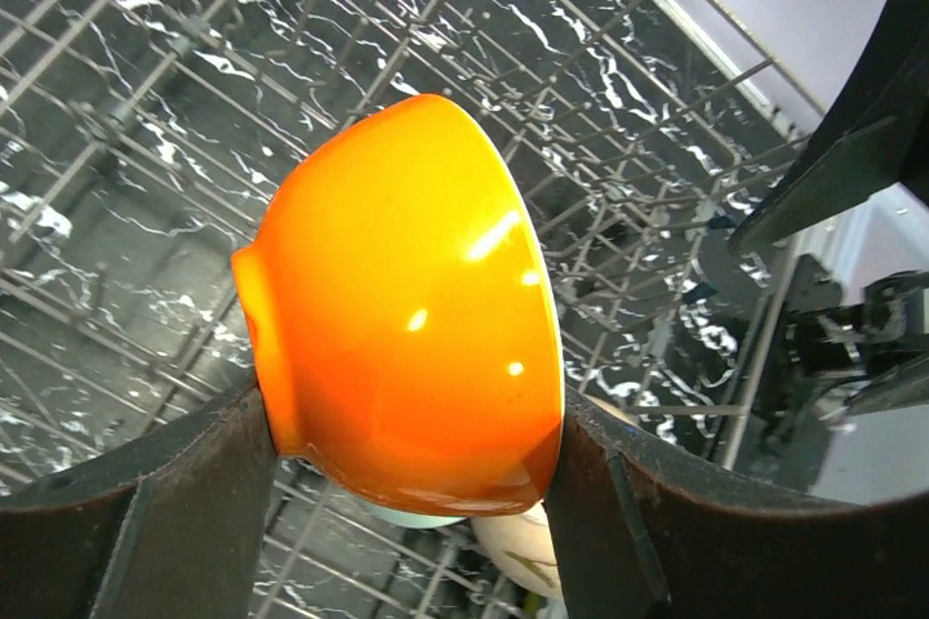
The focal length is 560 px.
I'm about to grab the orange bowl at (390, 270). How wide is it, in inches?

2.5 in

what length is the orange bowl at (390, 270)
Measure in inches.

3.6 in

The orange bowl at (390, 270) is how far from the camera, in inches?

4.2 in

